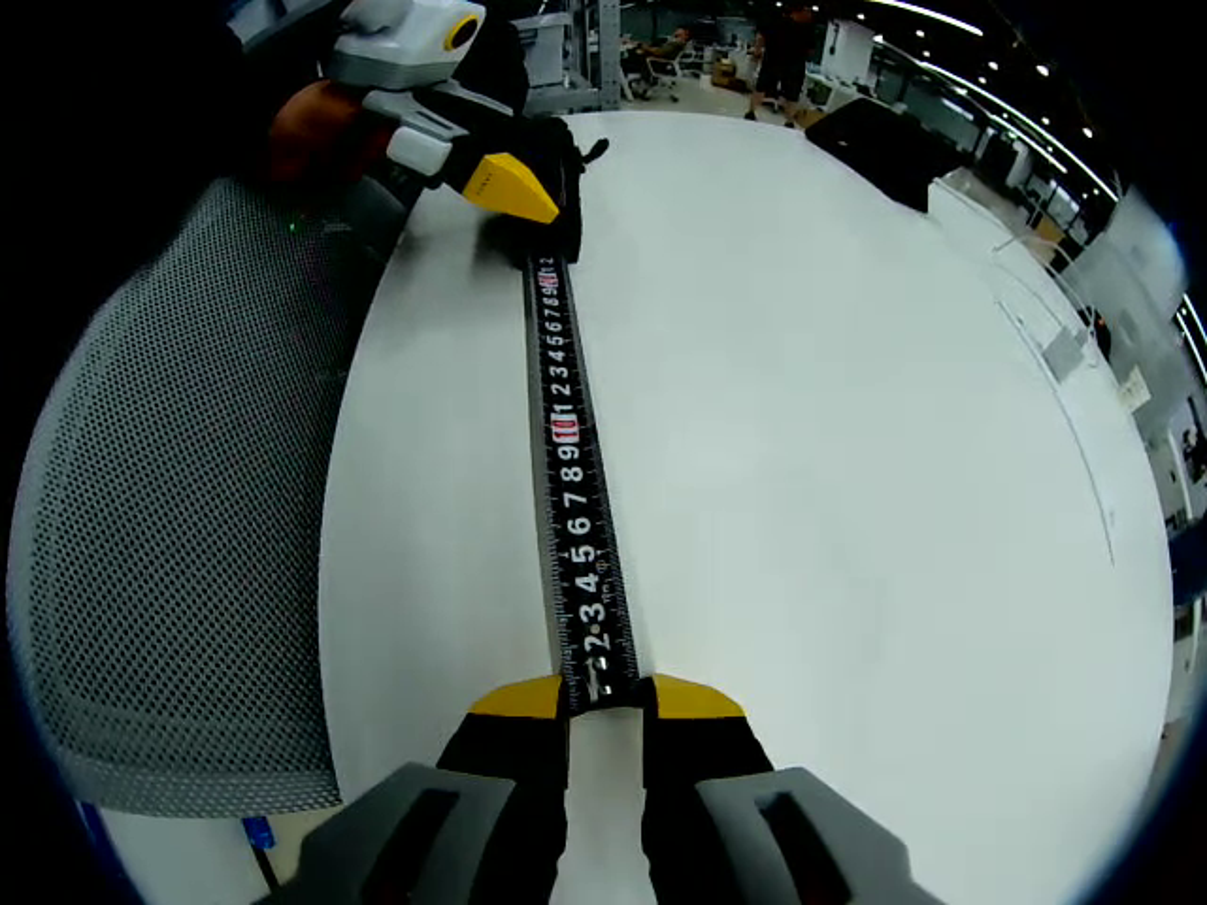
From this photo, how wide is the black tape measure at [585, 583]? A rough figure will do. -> 2 centimeters
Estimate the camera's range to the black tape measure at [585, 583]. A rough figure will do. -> 12 centimeters
